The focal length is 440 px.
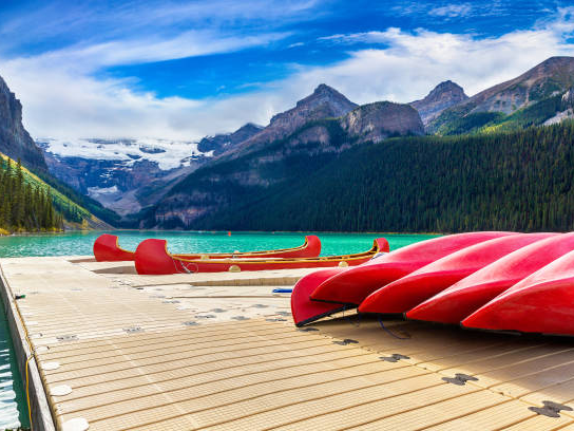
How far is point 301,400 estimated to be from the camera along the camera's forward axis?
3.18 m

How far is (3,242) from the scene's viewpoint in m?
57.2

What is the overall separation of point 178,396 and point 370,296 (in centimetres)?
281

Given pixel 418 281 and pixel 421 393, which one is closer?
pixel 421 393

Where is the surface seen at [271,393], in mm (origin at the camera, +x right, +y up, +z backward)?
(-116, -1354, -3341)

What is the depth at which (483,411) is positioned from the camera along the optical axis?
299 centimetres

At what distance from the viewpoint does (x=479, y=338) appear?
16.7 ft

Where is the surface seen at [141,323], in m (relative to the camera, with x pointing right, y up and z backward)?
(-2.10, -1.57, -6.36)

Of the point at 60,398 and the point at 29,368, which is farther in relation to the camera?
the point at 29,368

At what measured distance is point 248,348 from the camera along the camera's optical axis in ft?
15.9

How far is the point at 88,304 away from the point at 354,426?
6880 millimetres

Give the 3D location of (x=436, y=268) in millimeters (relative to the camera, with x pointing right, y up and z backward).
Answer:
(1820, -653, -5368)

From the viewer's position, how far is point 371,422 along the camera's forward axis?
2.81 meters

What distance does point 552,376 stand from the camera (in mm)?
3680

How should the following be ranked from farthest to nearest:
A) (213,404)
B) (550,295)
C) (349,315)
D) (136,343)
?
(349,315) > (136,343) > (550,295) > (213,404)

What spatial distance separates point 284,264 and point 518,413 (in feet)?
51.1

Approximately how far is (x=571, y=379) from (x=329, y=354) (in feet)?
6.92

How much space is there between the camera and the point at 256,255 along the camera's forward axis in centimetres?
2101

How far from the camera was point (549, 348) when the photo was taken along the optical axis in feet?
15.0

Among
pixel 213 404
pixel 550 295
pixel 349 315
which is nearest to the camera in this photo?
pixel 213 404

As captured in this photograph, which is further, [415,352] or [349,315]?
[349,315]

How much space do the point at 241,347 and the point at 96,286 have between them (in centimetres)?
783

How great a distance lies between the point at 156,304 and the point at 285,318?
2872 mm
